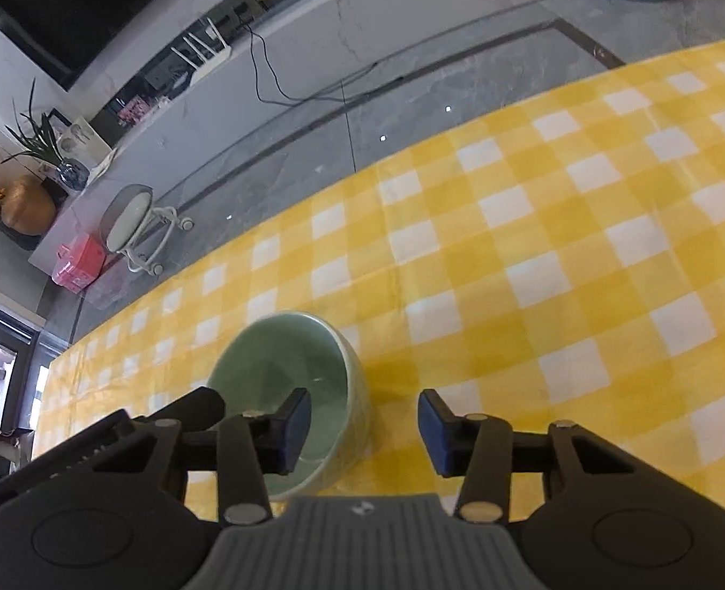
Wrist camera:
Where along the depth axis is the spot at (125, 130), counting from the camera, in cm?
Answer: 147 centimetres
whats closer to the camera the spot at (105, 340) or the spot at (202, 200)
Answer: the spot at (105, 340)
How far from the camera would you say the spot at (291, 81) is, in cm?
Answer: 122 centimetres
